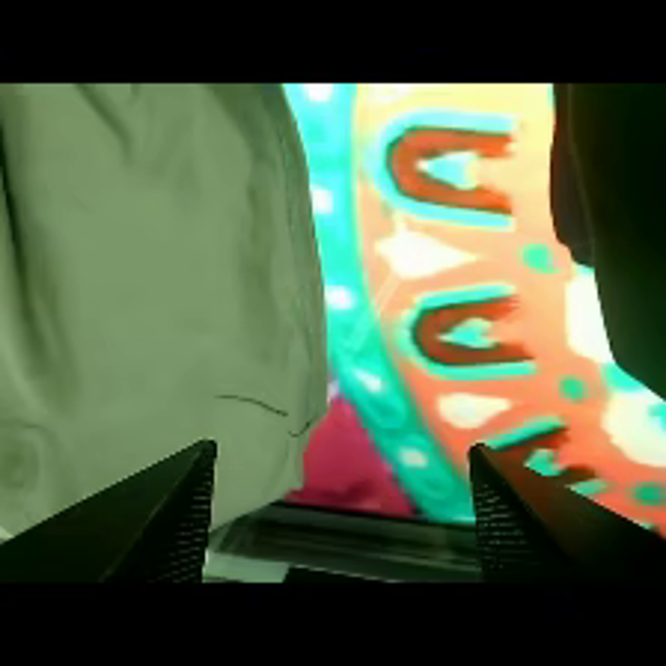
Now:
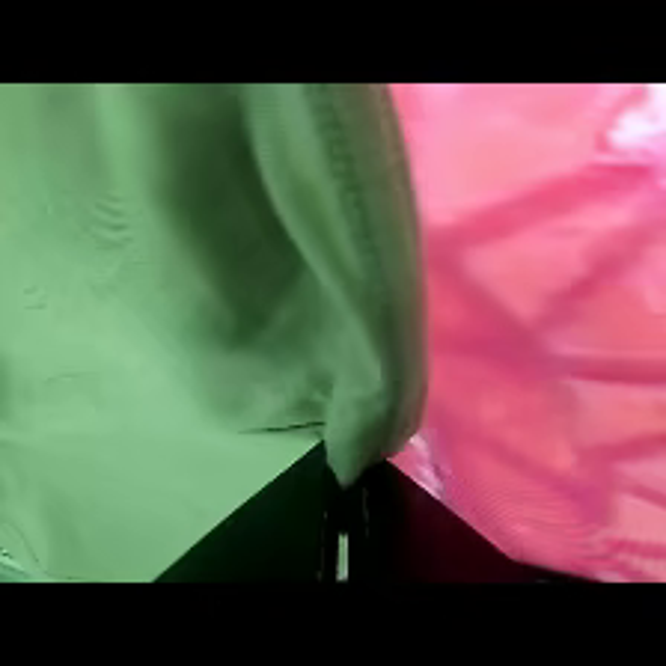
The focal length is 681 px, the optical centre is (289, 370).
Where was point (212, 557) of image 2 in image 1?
on the gripper
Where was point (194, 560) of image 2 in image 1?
on the gripper
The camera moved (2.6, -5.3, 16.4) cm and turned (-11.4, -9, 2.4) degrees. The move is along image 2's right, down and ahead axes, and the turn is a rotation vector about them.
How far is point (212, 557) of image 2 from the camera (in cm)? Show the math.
In image 1: it moves with the camera, so can't triangulate
Estimated depth ≈ 10.3 cm
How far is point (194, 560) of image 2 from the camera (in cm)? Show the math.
In image 1: it moves with the camera, so can't triangulate
Estimated depth ≈ 10.2 cm
